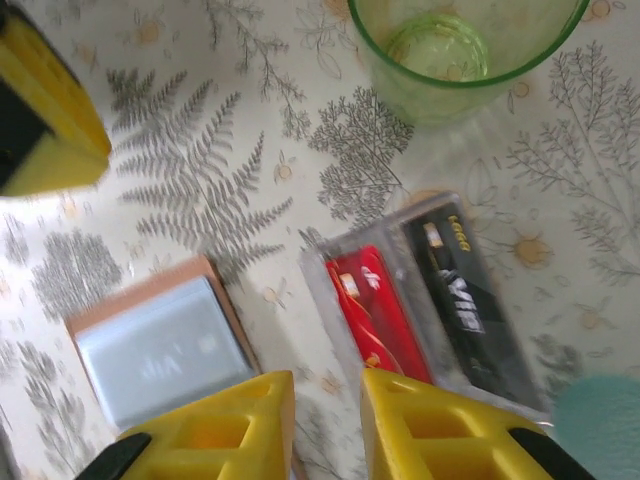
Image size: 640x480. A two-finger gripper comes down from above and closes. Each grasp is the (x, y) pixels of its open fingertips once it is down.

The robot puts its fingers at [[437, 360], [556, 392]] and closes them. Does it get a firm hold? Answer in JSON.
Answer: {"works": true}

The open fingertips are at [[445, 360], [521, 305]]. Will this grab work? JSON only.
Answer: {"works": true}

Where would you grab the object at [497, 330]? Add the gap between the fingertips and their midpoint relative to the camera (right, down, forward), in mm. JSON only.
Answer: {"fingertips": [[413, 321], [525, 277]], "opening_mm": 55, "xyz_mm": [68, 28, 183]}

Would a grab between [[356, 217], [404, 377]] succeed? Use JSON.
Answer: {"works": true}

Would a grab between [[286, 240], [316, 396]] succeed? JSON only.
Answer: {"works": false, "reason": "misses"}

